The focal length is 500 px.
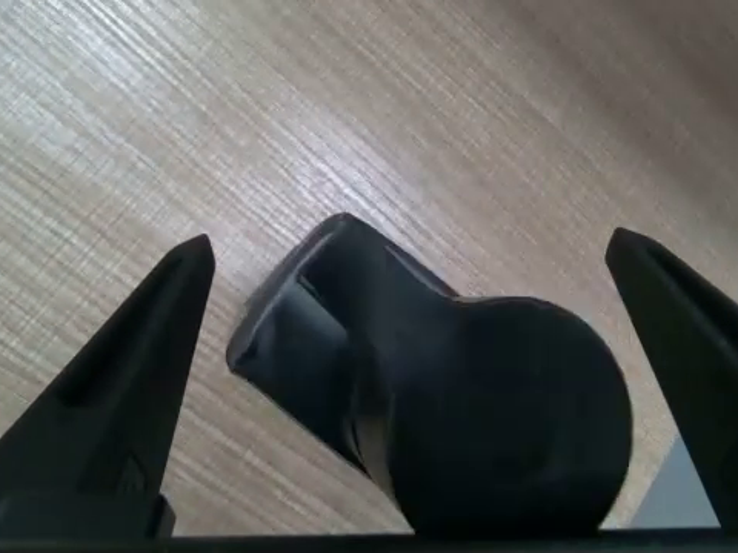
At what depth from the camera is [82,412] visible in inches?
2.92

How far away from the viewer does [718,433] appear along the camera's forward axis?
8.5cm

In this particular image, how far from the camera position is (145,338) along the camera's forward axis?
0.088 meters

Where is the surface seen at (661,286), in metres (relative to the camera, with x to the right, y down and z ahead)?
(0.059, 0.002, 0.100)

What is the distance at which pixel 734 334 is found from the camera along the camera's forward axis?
3.44 inches

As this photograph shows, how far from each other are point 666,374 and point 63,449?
10.6 cm

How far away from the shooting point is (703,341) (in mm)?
88

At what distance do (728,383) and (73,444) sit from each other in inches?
4.01

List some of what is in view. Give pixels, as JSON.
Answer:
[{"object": "round black cap", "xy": [465, 401]}]

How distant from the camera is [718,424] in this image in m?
0.085

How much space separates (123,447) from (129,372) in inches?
0.46

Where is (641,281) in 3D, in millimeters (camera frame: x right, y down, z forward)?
(59, 1, 107)

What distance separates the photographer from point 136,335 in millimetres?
88

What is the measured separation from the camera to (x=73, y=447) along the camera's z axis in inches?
2.72
